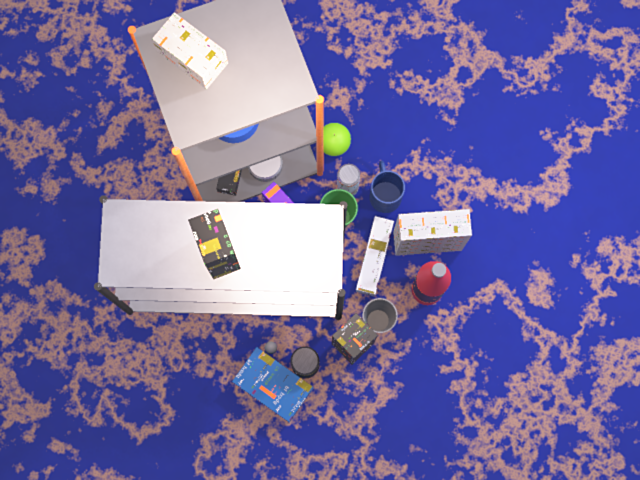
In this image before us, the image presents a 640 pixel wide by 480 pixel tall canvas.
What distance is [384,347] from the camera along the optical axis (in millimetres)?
2838

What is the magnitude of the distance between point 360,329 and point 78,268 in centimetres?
72.2

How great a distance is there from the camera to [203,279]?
2.448 meters

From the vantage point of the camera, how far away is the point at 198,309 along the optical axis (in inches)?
112.03

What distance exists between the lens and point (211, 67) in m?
2.263

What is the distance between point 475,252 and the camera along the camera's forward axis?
113.40 inches

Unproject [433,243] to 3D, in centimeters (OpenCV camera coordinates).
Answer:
(26.3, 0.8, 275.2)

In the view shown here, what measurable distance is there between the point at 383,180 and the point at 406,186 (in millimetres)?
63

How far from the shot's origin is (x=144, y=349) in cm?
283.8

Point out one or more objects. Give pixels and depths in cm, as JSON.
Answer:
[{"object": "box", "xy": [214, 244], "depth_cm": 226.8}]

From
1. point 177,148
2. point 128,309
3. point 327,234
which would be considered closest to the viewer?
point 177,148

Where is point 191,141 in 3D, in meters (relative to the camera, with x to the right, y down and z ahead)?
(-0.250, -0.192, 2.310)

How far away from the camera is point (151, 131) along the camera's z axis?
293.7cm

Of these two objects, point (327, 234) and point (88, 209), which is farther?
point (88, 209)

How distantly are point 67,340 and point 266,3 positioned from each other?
992mm

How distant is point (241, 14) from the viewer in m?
2.358

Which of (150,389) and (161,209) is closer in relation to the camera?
(161,209)

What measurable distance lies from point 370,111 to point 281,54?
63.8 centimetres
